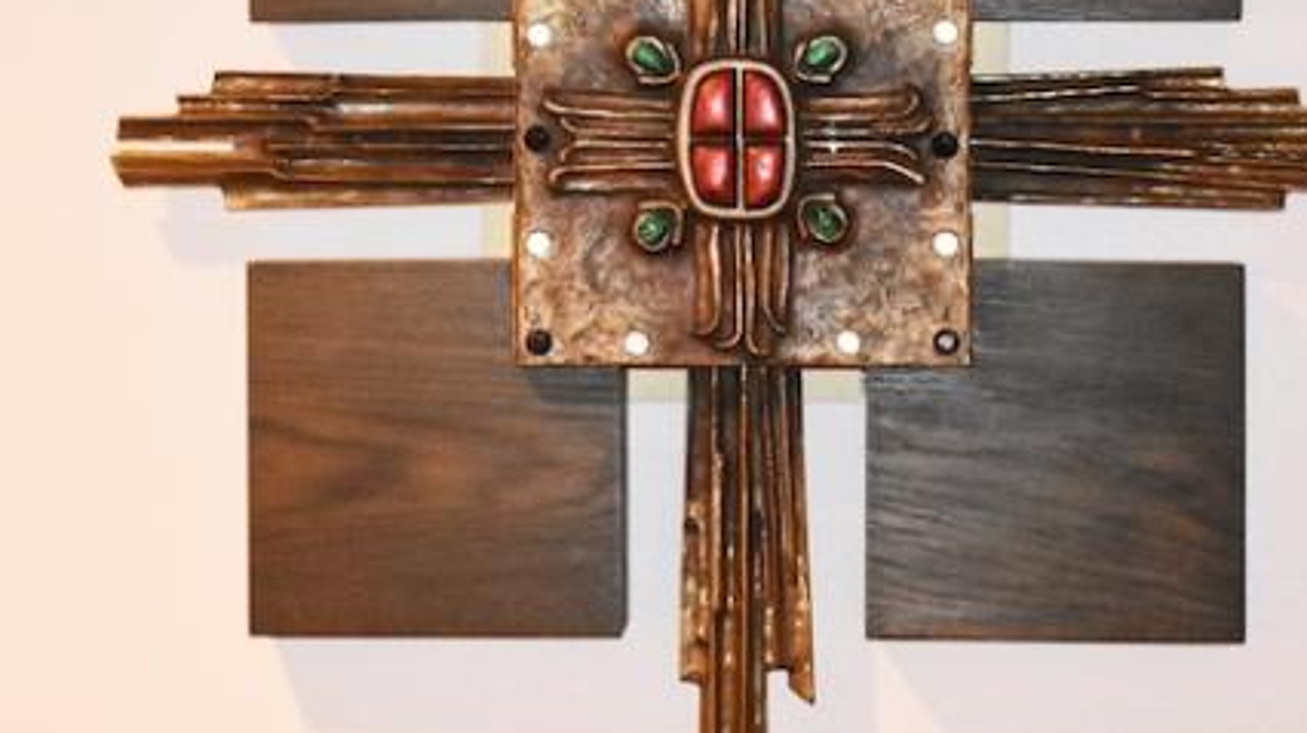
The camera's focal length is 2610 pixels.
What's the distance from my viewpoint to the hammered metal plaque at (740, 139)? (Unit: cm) approximately 122.2 centimeters
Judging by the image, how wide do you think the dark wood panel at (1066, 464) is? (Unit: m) approximately 0.187 meters
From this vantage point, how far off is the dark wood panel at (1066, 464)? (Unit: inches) approximately 51.0 inches
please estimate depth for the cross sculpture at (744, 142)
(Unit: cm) approximately 122.3 centimeters
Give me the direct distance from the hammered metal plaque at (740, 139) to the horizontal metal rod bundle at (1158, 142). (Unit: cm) approximately 20.6 centimeters
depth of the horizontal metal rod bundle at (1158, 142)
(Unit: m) approximately 1.263 meters
